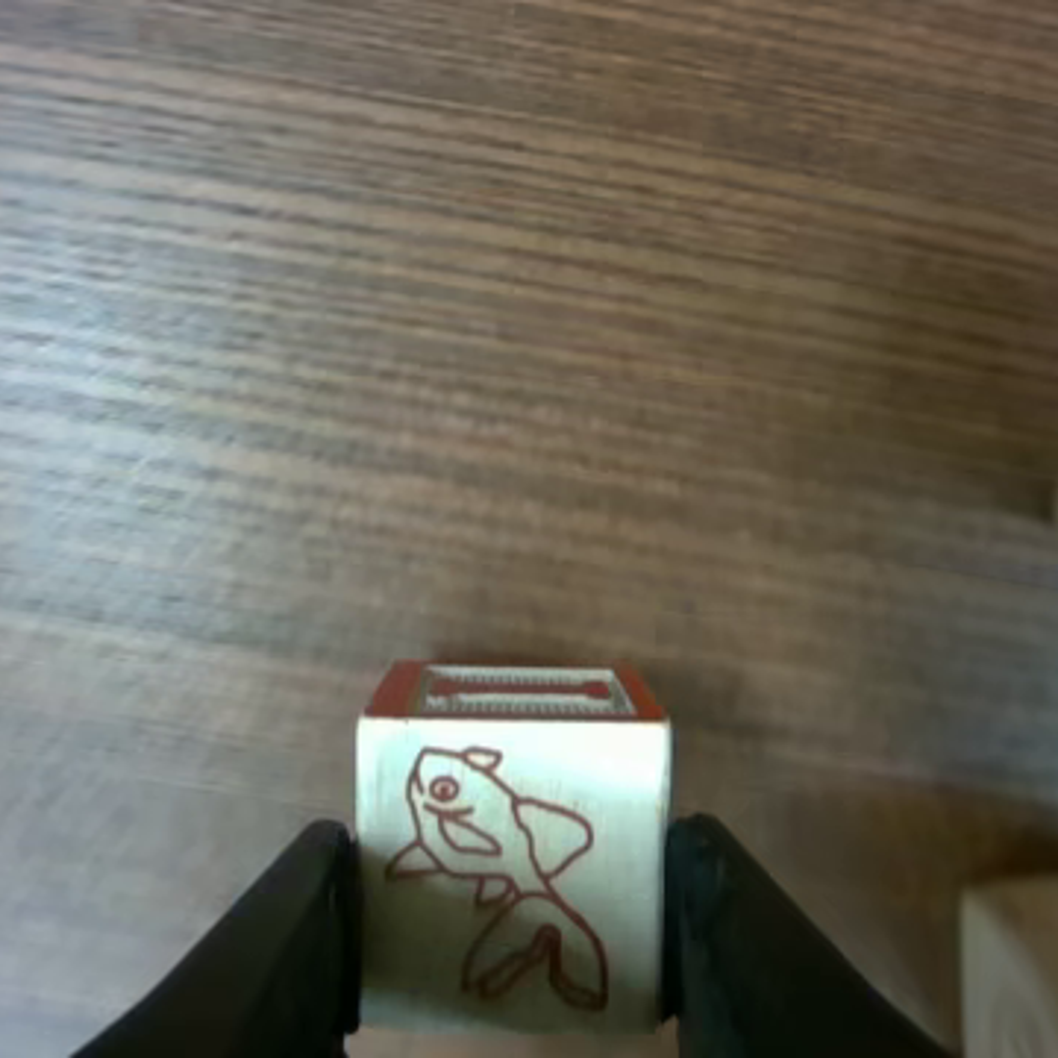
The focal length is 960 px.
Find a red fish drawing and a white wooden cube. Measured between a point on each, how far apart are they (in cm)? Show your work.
Red fish drawing: at (504, 839), depth ≈ 9.1 cm
White wooden cube: at (509, 753), depth ≈ 9.1 cm
Difference across the image ≈ 0.8 cm
Depth difference = 9.1 − 9.1 = 0.0 cm
Total distance = √(difference across the image² + depth difference²) = √(0.8² + 0.0²) = 0.8 cm
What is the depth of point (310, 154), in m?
0.128
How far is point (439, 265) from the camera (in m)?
0.128
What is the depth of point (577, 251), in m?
0.126
